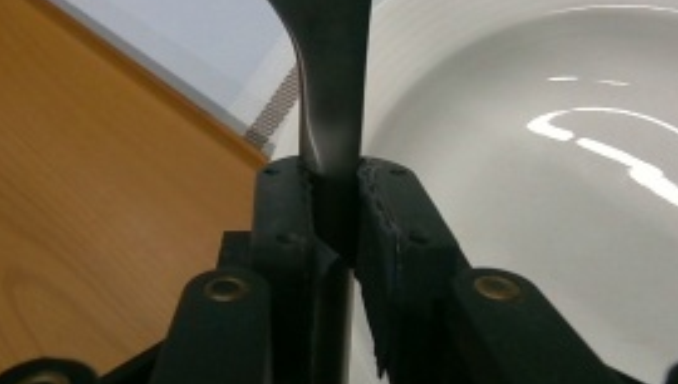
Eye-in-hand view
[INFO] point [64, 104] → the plate at [636, 58] length: 255 millimeters.
[INFO] point [229, 332] → point [438, 335] length: 31 millimeters.
[INFO] point [558, 282] → point [59, 189] length: 225 millimeters.
